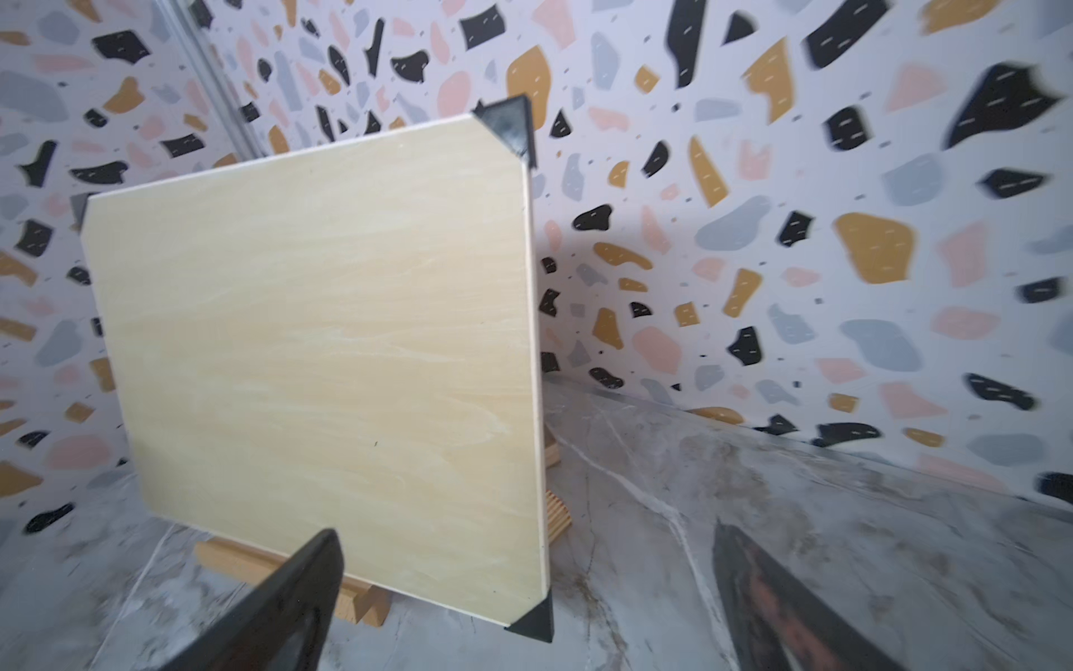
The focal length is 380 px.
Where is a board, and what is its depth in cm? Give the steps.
Location: (314, 289)
Edges: (294, 152), (385, 587)
Size in the image = √((385 − 294)² + (587 − 152)²) = 444 px
Physical size ≈ 29.4 cm
Depth = focal length × physical size / size in the image = 380 × 29.4 / 444 = 25.2 cm
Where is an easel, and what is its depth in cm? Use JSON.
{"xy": [363, 604], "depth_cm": 28.8}
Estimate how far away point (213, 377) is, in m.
0.316
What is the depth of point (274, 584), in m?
0.073
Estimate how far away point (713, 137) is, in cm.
30.9
